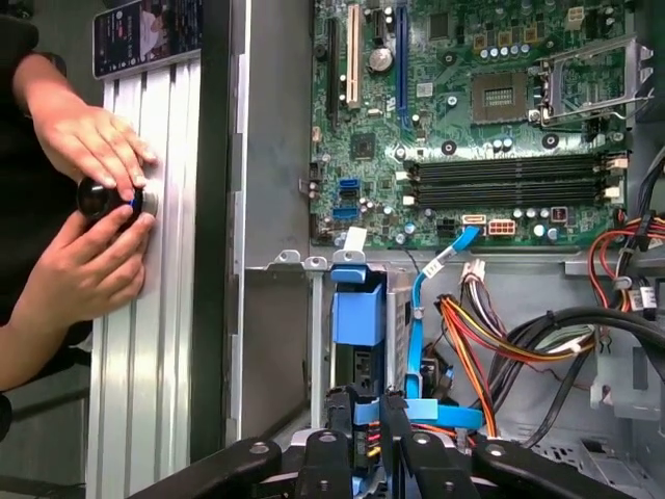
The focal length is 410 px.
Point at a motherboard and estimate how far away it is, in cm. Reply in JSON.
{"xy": [462, 113], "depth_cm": 33.7}
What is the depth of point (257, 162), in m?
0.289
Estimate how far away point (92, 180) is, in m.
0.413
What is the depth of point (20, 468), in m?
1.509
